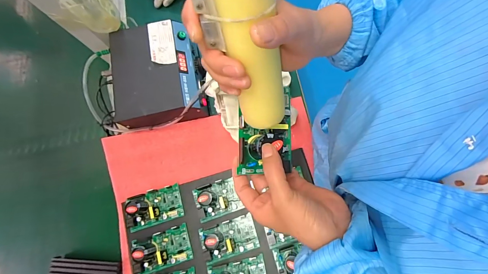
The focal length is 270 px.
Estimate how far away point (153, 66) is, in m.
0.542
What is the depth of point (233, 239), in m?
0.499
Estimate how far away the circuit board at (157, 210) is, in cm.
53.9
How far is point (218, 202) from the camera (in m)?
0.522
